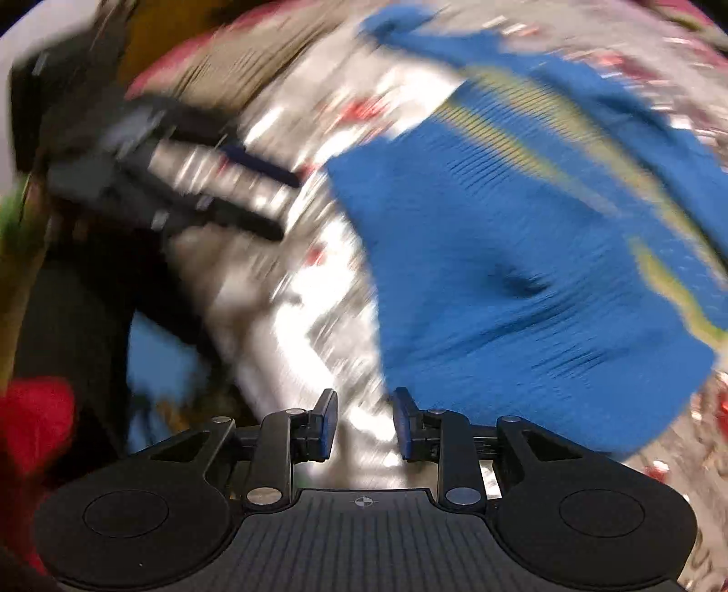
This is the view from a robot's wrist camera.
Pixel [329, 552] is at a depth of 4.2 cm.
The range from the camera to the blue sweater seen at [523, 255] is 20.5 cm.
The real-world distance between pixel [380, 133] and the blue sweater seen at [523, 255] is approximately 17.0 cm.
The real-world distance between pixel [594, 298] and pixel [123, 142] is approximately 28.9 cm.
Comparing pixel [380, 133] with pixel [142, 191], the object at greater depth is pixel [380, 133].
As for pixel [123, 142] and pixel [594, 298], the farther away is pixel [594, 298].
